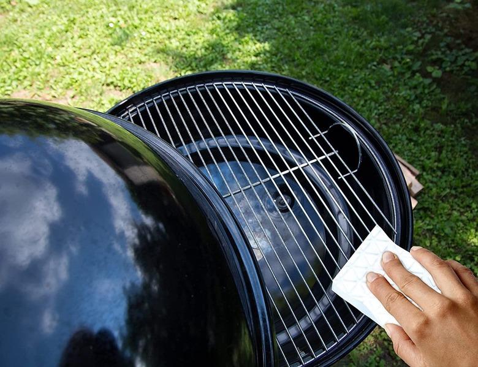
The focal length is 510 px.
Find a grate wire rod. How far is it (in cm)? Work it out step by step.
Position in the image: (268, 267)
Endpoints: (176, 107), (301, 361)
Apparent span = √((301 - 176)² + (361 - 107)²) = 283 px
Real span ≈ 39.1 cm
Distance from the camera = focal length · real span / apparent span = 510 · 39.1 / 283 = 70.5 cm
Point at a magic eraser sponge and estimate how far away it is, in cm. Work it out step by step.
Position in the image: (372, 263)
Endpoints: (349, 302), (401, 247)
Apparent span = √((401 - 349)² + (302 - 247)²) = 76 px
Real span ≈ 9.4 cm
Distance from the camera = focal length · real span / apparent span = 510 · 9.4 / 76 = 63.1 cm
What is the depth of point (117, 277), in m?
0.45
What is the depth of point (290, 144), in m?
0.85
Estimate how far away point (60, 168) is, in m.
0.48
